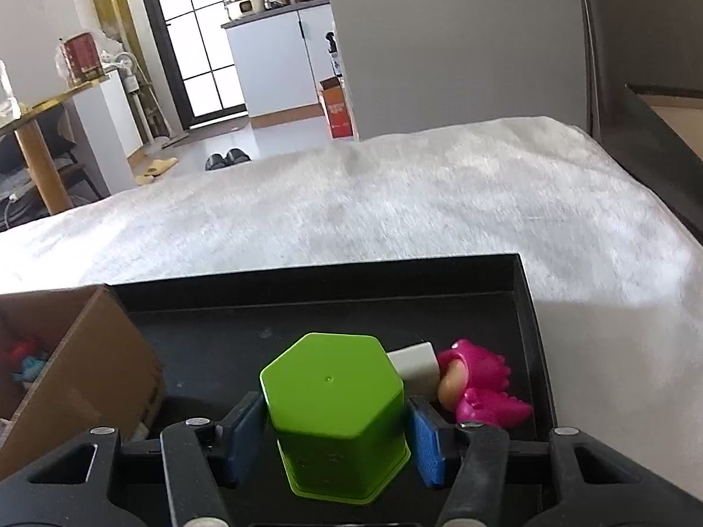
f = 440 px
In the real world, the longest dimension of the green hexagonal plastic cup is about 5.8 cm.
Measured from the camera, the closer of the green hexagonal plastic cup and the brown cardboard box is the green hexagonal plastic cup.
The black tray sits 24.0 cm from the camera.
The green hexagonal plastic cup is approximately 3.9 cm in width.
